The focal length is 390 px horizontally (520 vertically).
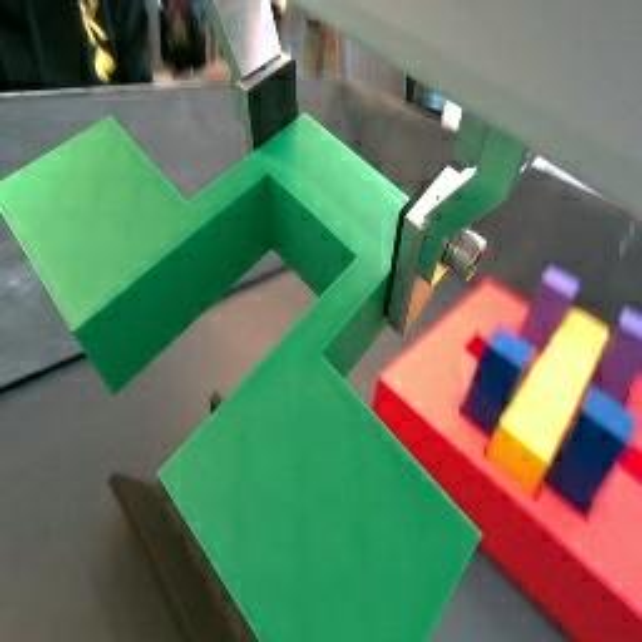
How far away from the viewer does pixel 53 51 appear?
0.577 m

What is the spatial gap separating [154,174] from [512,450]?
0.907 feet

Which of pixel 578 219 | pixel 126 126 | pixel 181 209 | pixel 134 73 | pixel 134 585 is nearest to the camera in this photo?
pixel 181 209

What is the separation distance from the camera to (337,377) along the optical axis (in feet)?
0.320

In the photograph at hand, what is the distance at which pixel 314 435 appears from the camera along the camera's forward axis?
0.092m

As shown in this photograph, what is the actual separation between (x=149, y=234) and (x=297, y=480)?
0.234ft

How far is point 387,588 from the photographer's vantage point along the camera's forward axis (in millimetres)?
79

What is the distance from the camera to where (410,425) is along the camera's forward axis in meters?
0.333

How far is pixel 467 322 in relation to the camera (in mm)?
420

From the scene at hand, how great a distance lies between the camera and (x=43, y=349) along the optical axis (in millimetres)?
360

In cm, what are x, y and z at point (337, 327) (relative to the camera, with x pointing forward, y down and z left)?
(10.4, 0.1, -0.6)

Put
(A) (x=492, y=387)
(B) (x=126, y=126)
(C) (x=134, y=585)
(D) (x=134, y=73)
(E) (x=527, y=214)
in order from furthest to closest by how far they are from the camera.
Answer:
(D) (x=134, y=73), (E) (x=527, y=214), (B) (x=126, y=126), (A) (x=492, y=387), (C) (x=134, y=585)

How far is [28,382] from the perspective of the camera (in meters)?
0.355

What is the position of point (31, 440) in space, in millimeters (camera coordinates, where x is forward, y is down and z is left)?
(317, 74, 231)

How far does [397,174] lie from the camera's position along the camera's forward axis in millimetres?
634

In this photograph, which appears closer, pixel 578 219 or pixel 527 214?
pixel 578 219

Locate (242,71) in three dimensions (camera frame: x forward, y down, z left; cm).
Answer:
(12.5, -6.0, 2.3)

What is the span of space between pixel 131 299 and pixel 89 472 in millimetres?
251

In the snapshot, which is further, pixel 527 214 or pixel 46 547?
pixel 527 214

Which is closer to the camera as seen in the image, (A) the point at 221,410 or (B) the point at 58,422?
(A) the point at 221,410

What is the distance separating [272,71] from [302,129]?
19 mm

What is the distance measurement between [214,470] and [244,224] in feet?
0.223

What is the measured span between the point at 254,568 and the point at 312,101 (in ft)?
2.059
